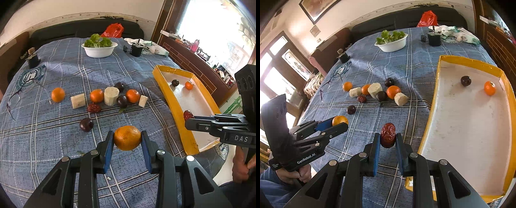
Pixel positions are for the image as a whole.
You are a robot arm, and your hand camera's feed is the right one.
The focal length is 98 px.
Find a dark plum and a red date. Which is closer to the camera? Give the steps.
Dark plum: at (465, 80), depth ≈ 16.9 cm
Red date: at (388, 135), depth ≈ 11.4 cm
Compare the depths: 11.4 < 16.9
Answer: red date
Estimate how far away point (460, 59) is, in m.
0.186
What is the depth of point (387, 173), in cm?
16.7
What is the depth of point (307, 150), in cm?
9.0
